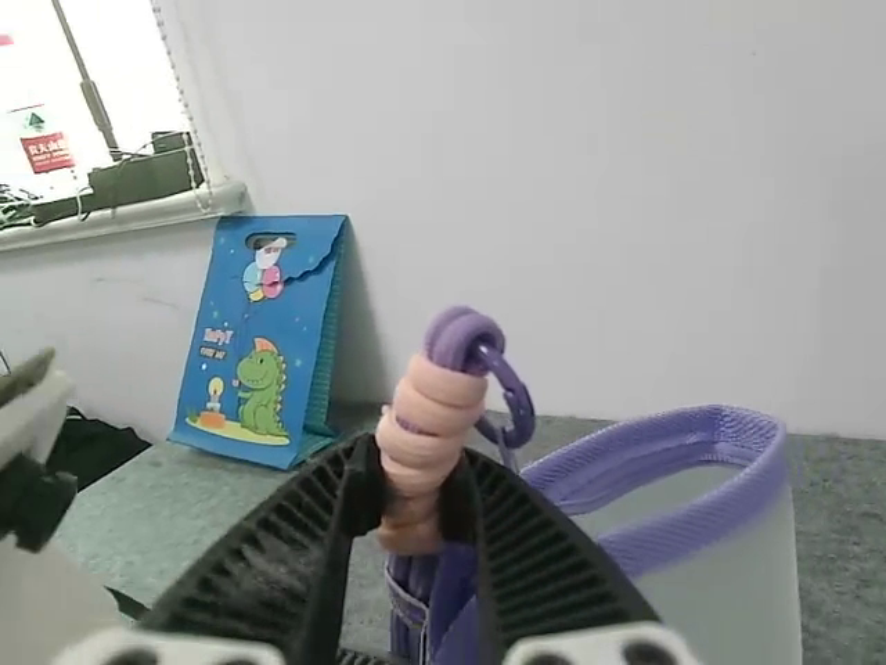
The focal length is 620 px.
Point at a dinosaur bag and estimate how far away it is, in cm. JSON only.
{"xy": [265, 333], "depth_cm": 67.4}
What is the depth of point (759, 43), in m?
0.431
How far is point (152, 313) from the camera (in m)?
0.896
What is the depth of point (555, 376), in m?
0.611
